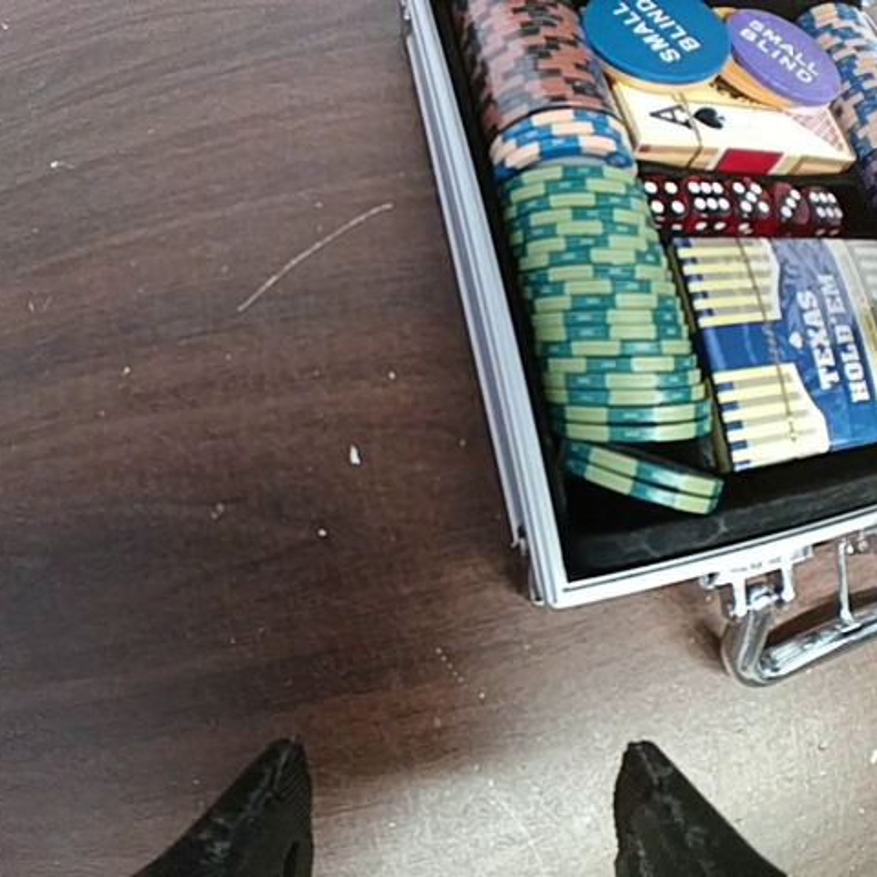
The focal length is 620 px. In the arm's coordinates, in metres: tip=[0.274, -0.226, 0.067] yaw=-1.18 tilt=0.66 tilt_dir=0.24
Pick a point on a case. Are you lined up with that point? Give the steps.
Case: at (592, 549)
Where the gripper would land, going straight down: (435, 713)
Error right in the image ≈ 0.030 m
Error up in the image ≈ 0.041 m
Image right, in the arm's axes = (cos(yaw), sin(yaw)) = (cos(-1.18), sin(-1.18)) = (0.381, -0.925)
Image up, in the arm's axes = (-sin(yaw), cos(yaw)) = (0.925, 0.381)
Move = error right · image right + error up · image up = 0.030 · (0.381, -0.925) + 0.041 · (0.925, 0.381) = (0.049, -0.012) m
New position = tip + move = (0.274, -0.226) + (0.049, -0.012) = (0.323, -0.238) m
Distance to move = √(0.049² + (-0.012)²) = 0.050 m
Lined up (within 0.02 m)? 0.050 ≥ 0.02, so no
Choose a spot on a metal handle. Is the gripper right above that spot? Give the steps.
Metal handle: at (759, 662)
Where the gripper would land, going straight down: (435, 713)
Error right in the image ≈ 0.086 m
Error up in the image ≈ 0.010 m
Image right, in the arm's axes = (cos(yaw), sin(yaw)) = (cos(-1.18), sin(-1.18)) = (0.381, -0.925)
Image up, in the arm's axes = (-sin(yaw), cos(yaw)) = (0.925, 0.381)
Move = error right · image right + error up · image up = 0.086 · (0.381, -0.925) + 0.010 · (0.925, 0.381) = (0.042, -0.076) m
New position = tip + move = (0.274, -0.226) + (0.042, -0.076) = (0.316, -0.302) m
Distance to move = √(0.042² + (-0.076)²) = 0.087 m
Lined up (within 0.02 m)? 0.087 ≥ 0.02, so no
